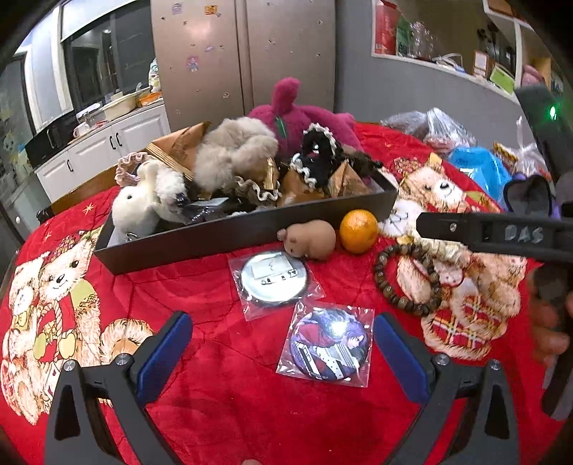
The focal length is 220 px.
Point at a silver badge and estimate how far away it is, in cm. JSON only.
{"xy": [274, 283], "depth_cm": 17.3}
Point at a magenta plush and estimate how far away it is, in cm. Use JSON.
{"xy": [287, 107], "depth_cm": 22.5}
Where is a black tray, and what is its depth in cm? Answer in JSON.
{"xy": [213, 246], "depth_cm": 19.2}
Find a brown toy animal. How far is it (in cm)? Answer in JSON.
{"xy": [309, 239], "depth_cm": 17.5}
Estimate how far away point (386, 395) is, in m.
0.111
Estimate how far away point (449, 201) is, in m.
0.240
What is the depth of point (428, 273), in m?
0.172
